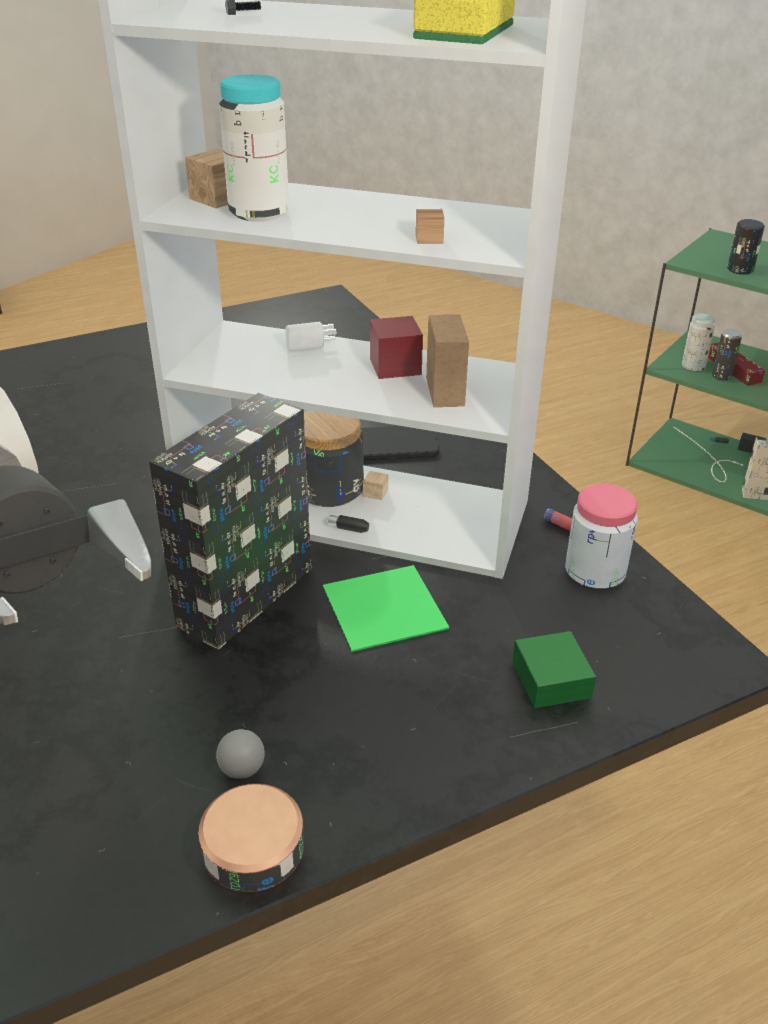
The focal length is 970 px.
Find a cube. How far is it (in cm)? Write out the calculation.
Location: (396, 347)
Edges: (396, 317), (396, 377)
Span in the image = 377 - 317 = 60 px
Actual span: about 6.8 cm
Depth = focal length * actual span / span in the image = 970 * 6.8 / 60 = 109.9 cm
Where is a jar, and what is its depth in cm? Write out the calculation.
Location: (254, 147)
Edges: (249, 74), (259, 220)
Span in the image = sqrt((259 - 249)^2 + (220 - 74)^2) = 146 px
Actual span: about 13.4 cm
Depth = focal length * actual span / span in the image = 970 * 13.4 / 146 = 89.0 cm
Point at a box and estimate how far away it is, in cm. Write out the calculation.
Location: (447, 360)
Edges: (445, 406), (449, 315)
Span in the image = sqrt((449 - 445)^2 + (406 - 315)^2) = 91 px
Actual span: about 9.7 cm
Depth = focal length * actual span / span in the image = 970 * 9.7 / 91 = 103.4 cm
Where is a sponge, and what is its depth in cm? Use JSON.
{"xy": [462, 19], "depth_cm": 79.8}
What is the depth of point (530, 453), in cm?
114.7
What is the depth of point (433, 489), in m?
1.223
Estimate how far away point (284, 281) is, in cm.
393.2
